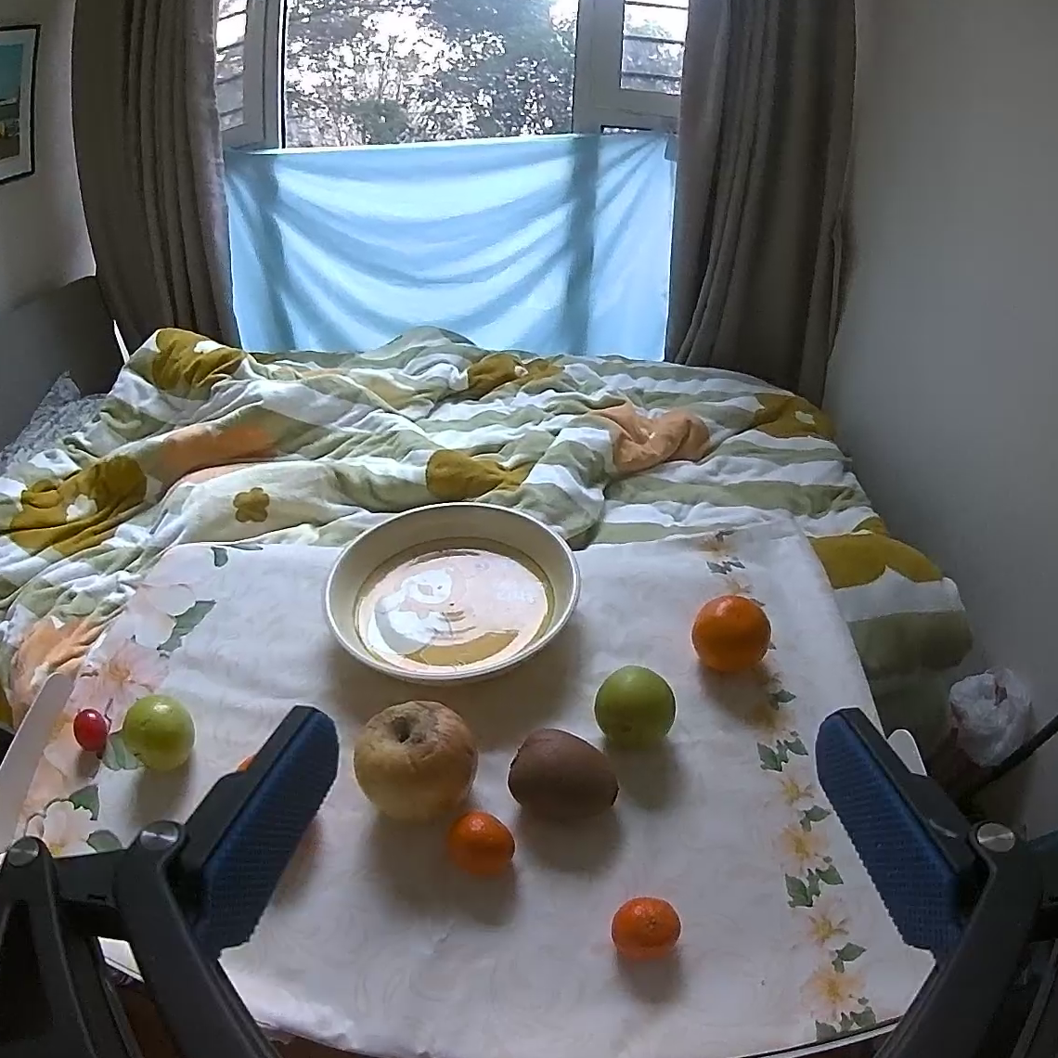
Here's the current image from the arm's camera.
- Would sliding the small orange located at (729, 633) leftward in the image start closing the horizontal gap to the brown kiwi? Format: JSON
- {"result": "yes"}
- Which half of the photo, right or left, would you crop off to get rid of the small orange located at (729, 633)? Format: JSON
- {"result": "right"}
